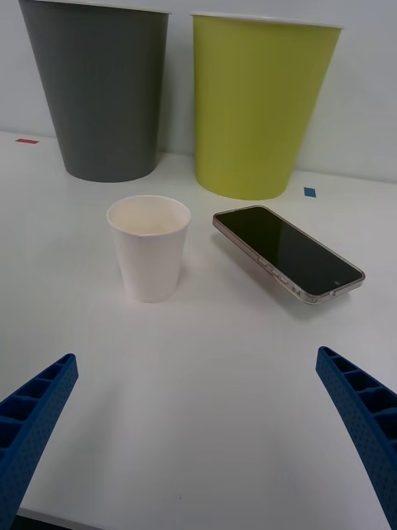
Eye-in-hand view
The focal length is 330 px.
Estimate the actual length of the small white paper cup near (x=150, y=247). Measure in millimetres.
101 millimetres

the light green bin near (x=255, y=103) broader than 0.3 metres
nope

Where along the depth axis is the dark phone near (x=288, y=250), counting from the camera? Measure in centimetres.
33.3 centimetres

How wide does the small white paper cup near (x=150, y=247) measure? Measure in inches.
2.3 inches

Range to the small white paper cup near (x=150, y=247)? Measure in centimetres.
26.1 centimetres

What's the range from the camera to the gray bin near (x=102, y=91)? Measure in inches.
17.3 inches

